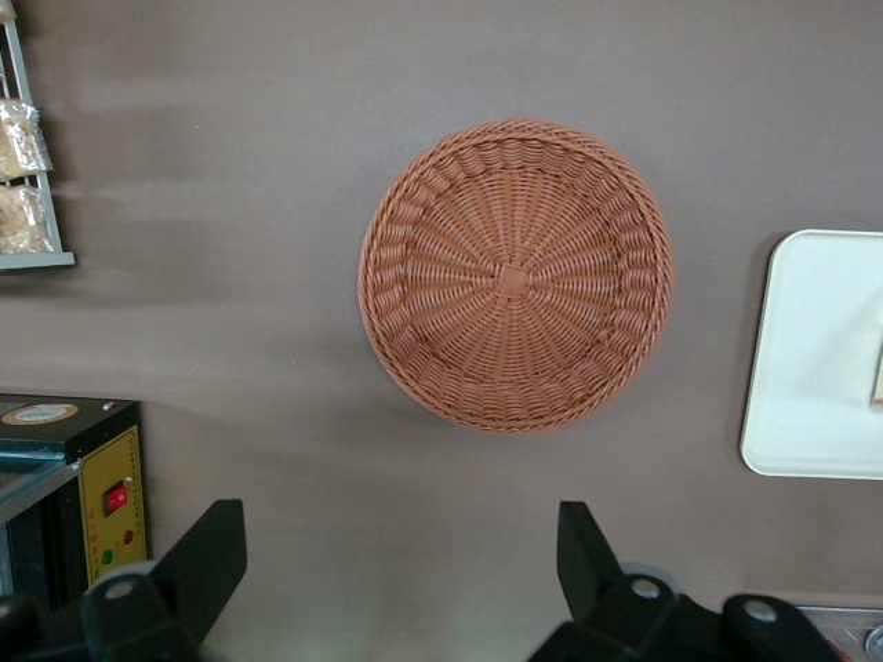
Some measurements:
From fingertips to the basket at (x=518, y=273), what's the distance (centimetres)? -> The gap is 40.7 centimetres.
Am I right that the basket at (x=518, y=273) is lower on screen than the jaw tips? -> No.
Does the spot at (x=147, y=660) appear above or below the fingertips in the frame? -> In the frame, the spot at (x=147, y=660) is below the fingertips.
